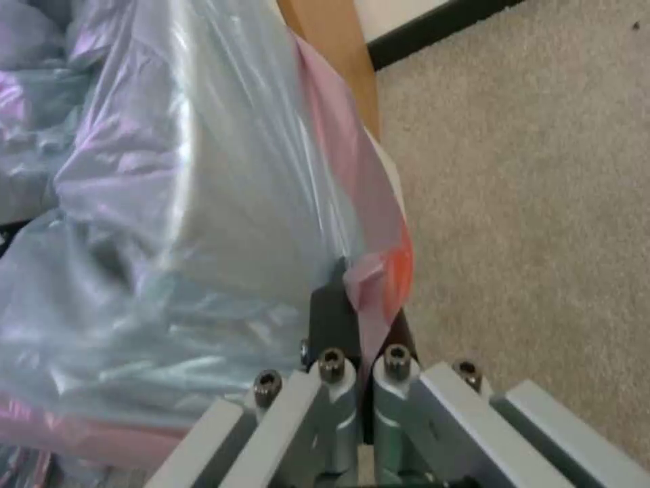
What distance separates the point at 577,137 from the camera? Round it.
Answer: ~0.46 metres
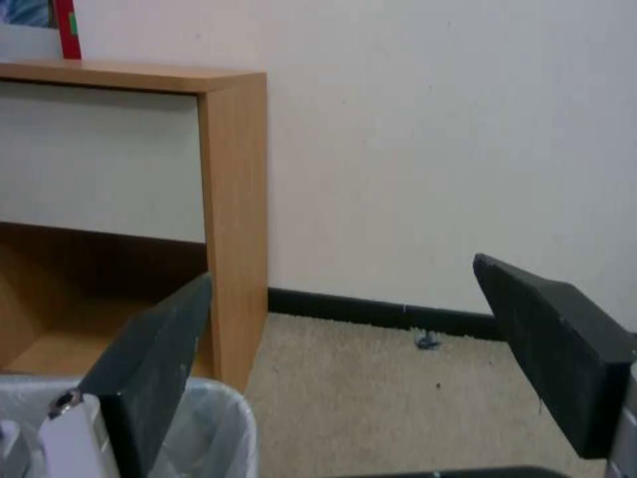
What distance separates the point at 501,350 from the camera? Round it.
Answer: ~0.77 metres
